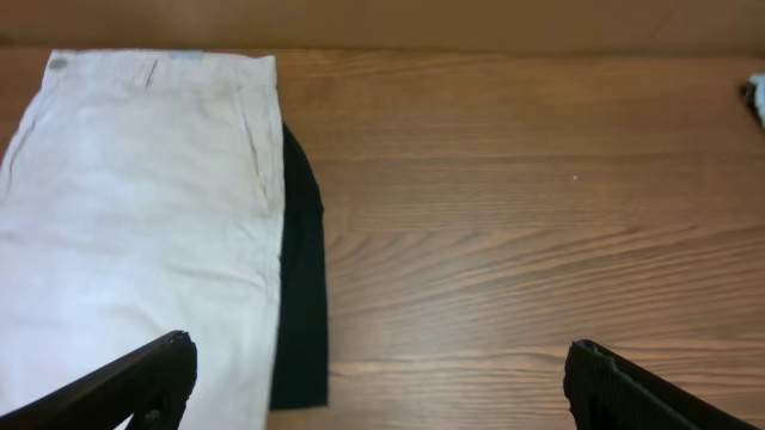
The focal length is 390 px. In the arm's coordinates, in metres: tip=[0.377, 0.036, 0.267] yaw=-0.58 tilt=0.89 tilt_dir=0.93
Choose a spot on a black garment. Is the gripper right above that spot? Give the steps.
Black garment: at (301, 364)
Going straight down, the gripper lands at: (356, 382)
Gap right in the picture ≈ -0.049 m
Gap up in the picture ≈ 0.013 m
Picture right, in the arm's axes = (cos(yaw), sin(yaw)) = (cos(-0.58), sin(-0.58)) = (0.836, -0.548)
Picture up, in the arm's axes = (-sin(yaw), cos(yaw)) = (0.548, 0.836)
Move = gap right × picture right + gap up × picture up = -0.049 × (0.836, -0.548) + 0.013 × (0.548, 0.836) = (-0.034, 0.038) m
New position = tip + move = (0.377, 0.036) + (-0.034, 0.038) = (0.343, 0.074) m
Distance to move = √((-0.034)² + 0.038²) = 0.051 m
Lined up (within 0.02 m)? 0.051 ≥ 0.02, so no
